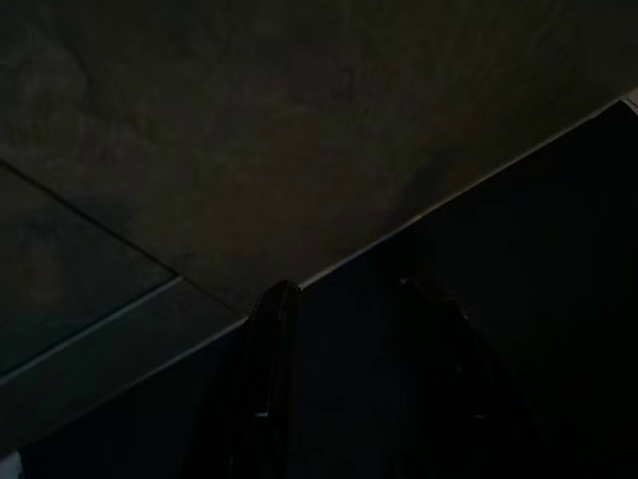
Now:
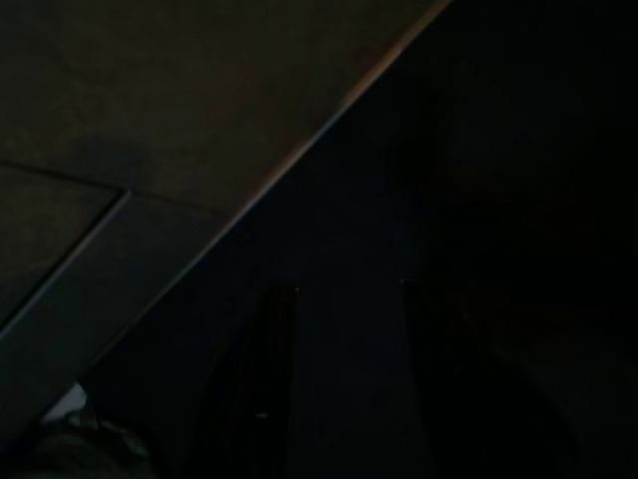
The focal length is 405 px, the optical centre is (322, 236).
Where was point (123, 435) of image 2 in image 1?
out of view
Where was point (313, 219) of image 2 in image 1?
[316, 340]
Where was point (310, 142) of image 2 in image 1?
[332, 270]
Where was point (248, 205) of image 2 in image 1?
hidden
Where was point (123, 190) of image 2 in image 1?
[178, 274]
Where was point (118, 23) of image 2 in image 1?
[245, 158]
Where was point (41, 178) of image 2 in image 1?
[129, 250]
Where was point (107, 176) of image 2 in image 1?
[174, 260]
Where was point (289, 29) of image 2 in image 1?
[353, 185]
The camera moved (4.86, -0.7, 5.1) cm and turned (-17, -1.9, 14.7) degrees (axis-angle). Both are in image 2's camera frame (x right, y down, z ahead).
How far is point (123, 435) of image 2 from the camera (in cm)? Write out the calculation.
In image 1: out of view, so can't triangulate
Depth by eye ≈ 72.0 cm
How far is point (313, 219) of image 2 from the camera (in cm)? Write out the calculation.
In image 1: (316, 340)
Lens distortion: small
Without the rotation = (316, 340) rotated by (17, 1.9, -14.7) degrees = (340, 215)
Parallax in x = 340 − 313 = 27 px
Pixels from centre = 340 − 322 = 18 px
Depth = (focal length × move right − pixels from centre × move ahead) ÷ parallax = (405 × 4.86 − 18 × 5.1) ÷ 27 = (1968.3 − 91.8) ÷ 27 = 1876.5 ÷ 27 = 69.5 cm
